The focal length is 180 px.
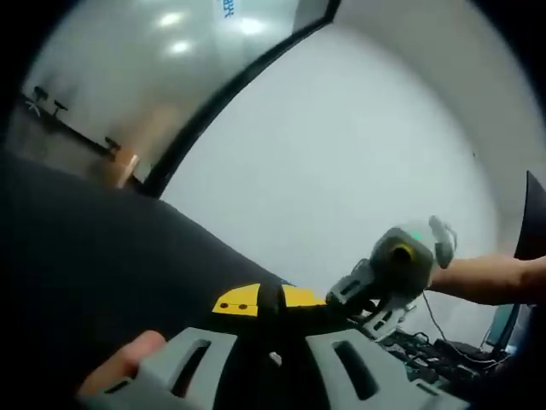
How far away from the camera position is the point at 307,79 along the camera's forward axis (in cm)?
64.5

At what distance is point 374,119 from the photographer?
0.667 metres

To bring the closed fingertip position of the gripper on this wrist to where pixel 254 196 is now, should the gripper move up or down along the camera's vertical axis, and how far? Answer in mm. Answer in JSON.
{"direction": "up", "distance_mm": 77}

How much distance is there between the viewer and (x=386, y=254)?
153 millimetres

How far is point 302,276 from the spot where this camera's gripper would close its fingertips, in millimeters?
502

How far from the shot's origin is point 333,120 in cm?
63.8

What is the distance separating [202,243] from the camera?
40.8 cm

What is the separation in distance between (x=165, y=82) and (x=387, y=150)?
84.6cm

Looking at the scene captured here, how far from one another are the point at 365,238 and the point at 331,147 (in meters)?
0.365

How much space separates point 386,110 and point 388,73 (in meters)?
0.371

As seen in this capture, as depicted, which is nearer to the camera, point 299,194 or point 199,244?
point 199,244

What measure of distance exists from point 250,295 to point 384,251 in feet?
0.452

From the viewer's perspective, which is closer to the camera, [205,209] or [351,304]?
[351,304]

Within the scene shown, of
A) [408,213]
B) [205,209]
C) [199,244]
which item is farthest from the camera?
[408,213]

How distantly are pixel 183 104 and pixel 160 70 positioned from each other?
0.575 feet

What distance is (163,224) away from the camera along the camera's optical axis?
339 millimetres

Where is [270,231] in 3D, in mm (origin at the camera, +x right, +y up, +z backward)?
(-22, -86, -579)

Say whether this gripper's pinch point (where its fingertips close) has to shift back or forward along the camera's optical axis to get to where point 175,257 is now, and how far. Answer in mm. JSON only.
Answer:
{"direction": "forward", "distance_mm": 119}

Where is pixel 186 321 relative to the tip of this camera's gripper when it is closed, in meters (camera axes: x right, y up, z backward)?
(-0.083, -0.060, -0.005)

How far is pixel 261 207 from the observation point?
58.1 centimetres

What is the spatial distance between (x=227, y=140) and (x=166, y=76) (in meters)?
0.315

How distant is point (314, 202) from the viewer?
60.2 centimetres

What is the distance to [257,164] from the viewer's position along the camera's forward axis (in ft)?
1.933

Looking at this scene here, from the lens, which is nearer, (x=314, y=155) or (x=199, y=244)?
(x=199, y=244)

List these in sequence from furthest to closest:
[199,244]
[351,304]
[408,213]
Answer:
1. [408,213]
2. [199,244]
3. [351,304]

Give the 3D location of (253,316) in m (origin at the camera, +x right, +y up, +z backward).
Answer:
(-0.011, -0.053, -0.074)

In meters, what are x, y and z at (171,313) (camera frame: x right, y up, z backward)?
(-0.099, -0.102, -0.126)
